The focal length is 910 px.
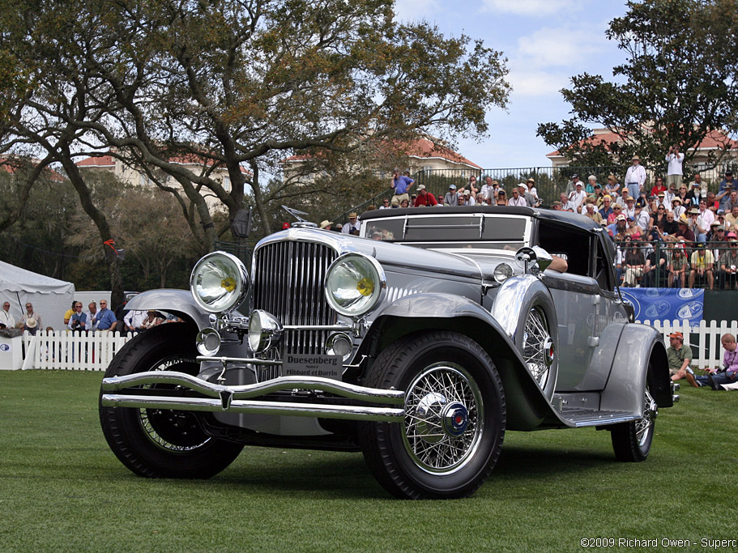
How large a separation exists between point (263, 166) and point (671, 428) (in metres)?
22.1

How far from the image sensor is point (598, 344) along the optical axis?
7519mm

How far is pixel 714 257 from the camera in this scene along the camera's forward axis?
59.0 feet

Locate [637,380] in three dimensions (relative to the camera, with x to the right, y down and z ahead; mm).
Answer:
(2167, 838, 7360)

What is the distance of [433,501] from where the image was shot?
5.05 metres

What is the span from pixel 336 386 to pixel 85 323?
21.1 m

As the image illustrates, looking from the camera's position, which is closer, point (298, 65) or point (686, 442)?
point (686, 442)

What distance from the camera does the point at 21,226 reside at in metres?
56.9

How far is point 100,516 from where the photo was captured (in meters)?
4.36

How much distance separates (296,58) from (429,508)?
881 inches

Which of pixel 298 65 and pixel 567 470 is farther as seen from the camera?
pixel 298 65

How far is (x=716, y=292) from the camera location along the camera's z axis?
17.8m

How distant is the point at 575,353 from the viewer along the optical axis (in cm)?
709

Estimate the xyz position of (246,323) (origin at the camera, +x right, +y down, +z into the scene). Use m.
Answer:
(-0.79, 0.30, 5.84)

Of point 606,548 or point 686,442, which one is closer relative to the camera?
point 606,548

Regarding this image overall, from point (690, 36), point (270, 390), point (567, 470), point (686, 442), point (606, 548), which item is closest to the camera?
point (606, 548)

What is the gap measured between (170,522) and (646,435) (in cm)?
484

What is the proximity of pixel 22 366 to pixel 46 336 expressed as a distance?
34.1 inches

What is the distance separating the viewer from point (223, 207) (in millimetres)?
73433

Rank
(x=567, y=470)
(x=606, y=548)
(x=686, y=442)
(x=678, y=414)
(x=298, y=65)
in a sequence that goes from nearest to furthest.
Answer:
1. (x=606, y=548)
2. (x=567, y=470)
3. (x=686, y=442)
4. (x=678, y=414)
5. (x=298, y=65)

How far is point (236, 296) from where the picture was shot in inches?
227

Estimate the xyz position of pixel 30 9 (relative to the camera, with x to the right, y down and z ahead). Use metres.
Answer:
(-9.19, -7.26, 24.63)

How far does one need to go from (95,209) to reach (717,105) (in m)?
26.1
